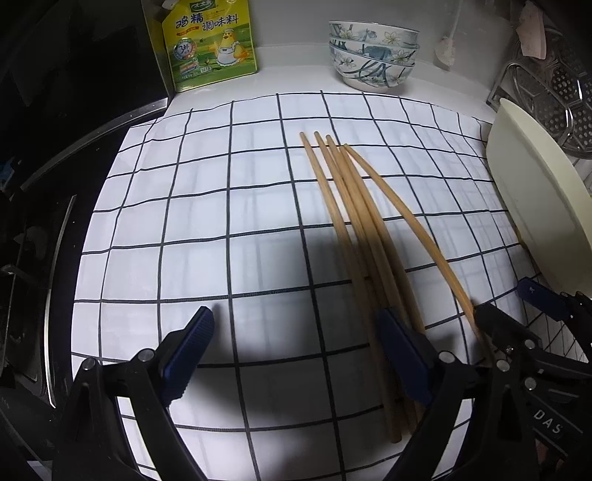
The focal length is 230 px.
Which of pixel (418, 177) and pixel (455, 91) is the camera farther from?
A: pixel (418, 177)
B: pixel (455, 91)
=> B
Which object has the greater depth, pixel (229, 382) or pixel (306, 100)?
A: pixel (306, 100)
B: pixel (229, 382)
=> A
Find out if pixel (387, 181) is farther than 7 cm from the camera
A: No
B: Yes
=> B
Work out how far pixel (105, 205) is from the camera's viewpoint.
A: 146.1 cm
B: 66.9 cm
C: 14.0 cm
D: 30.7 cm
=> C
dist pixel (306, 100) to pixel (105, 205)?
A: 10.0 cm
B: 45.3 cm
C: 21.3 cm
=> C
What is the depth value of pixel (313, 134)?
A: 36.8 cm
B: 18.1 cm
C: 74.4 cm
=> B
